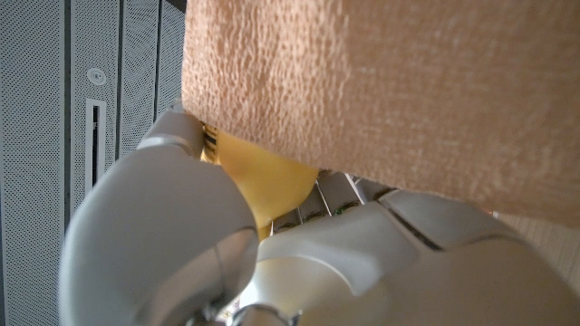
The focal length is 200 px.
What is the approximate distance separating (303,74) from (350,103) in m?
0.018

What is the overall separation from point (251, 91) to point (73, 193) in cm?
137.8

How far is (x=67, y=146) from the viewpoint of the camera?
0.946m

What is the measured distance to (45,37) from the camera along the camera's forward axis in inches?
33.16

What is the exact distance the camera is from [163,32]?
49.11 inches

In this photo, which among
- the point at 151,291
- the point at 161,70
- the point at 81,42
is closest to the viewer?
the point at 151,291

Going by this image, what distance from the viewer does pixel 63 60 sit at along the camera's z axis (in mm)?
894

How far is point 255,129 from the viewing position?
78 millimetres

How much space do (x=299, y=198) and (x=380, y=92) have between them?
0.055 m

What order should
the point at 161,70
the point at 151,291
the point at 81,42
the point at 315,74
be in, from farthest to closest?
the point at 161,70
the point at 81,42
the point at 315,74
the point at 151,291

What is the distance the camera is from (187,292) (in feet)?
0.146

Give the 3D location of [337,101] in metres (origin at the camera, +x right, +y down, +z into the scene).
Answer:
(0.017, -0.020, 0.065)

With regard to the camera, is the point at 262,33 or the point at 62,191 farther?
the point at 62,191

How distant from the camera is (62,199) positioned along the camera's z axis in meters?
0.956

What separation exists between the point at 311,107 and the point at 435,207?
0.160ft

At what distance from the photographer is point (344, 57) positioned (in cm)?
6.0

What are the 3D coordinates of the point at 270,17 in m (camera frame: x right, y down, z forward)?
(-0.005, -0.044, 0.065)

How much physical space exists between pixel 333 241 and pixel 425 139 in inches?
1.57

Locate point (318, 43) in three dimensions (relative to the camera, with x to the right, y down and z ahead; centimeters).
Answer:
(1.0, -3.5, 6.2)

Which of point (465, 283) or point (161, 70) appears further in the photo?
point (161, 70)

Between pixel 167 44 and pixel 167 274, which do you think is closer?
pixel 167 274

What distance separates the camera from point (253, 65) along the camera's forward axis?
7.1 centimetres

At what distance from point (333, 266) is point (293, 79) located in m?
0.057
